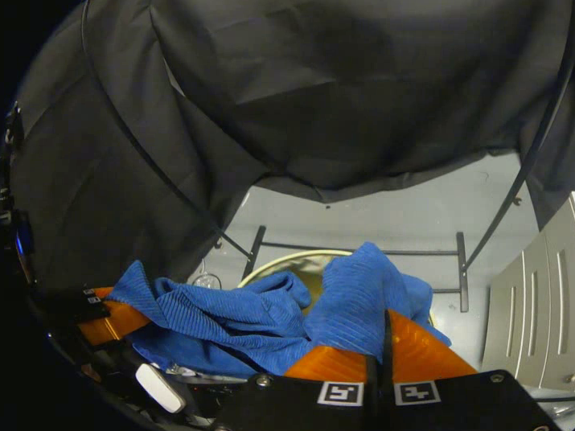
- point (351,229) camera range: 1.046 meters
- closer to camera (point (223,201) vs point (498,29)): point (498,29)
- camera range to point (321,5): 0.546 meters
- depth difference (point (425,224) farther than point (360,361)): 0.819 meters
